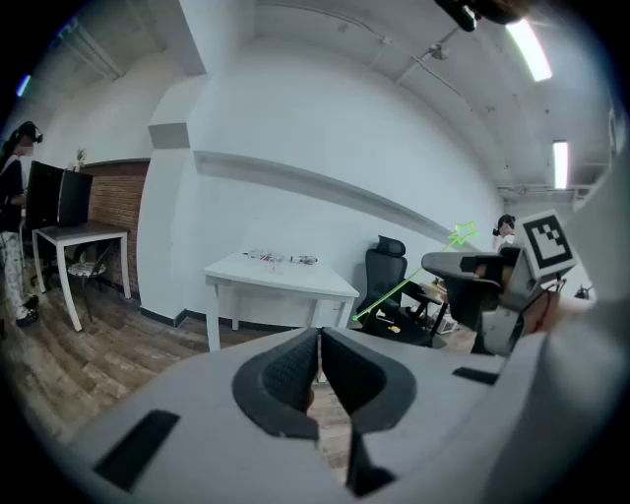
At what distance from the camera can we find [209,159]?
1006mm

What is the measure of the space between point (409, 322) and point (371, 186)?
4.296 feet

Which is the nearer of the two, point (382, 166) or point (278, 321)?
point (382, 166)

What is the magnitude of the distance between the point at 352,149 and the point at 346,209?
53.7 centimetres

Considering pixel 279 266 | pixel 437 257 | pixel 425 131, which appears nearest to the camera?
pixel 437 257

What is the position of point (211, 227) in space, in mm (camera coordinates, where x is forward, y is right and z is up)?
(1110, -901, 202)

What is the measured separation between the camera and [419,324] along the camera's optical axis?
3.974 ft

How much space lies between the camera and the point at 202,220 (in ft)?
3.548

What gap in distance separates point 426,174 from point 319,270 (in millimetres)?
1573

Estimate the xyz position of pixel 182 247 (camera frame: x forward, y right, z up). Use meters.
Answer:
(1.008, -1.133, 0.033)

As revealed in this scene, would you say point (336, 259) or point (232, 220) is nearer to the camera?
point (232, 220)

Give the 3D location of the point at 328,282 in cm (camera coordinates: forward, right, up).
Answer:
(87.7, 7.0, -18.4)

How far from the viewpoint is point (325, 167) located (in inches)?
42.82

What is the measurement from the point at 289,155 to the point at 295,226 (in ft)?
1.920

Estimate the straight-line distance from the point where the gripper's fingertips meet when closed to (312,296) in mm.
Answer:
661

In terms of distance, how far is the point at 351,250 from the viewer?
1410 mm

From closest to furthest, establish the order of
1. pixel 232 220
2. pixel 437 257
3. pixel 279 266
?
pixel 437 257, pixel 279 266, pixel 232 220

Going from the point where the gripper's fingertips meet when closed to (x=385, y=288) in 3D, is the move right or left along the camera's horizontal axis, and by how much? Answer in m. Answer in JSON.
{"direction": "right", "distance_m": 0.631}

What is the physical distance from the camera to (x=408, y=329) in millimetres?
1082

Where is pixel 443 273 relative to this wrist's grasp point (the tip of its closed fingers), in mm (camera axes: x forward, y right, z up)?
(53, 162, 24)

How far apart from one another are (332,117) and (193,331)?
89.05 inches

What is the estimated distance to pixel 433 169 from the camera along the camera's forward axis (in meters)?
1.338

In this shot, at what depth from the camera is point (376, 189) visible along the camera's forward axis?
121.0 cm

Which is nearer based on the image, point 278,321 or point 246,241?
point 246,241

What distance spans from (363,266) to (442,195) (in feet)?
4.366

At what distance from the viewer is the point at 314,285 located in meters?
0.762

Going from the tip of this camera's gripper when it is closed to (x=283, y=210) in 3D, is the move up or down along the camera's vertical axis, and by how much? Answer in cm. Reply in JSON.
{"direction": "up", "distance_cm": 40.6}
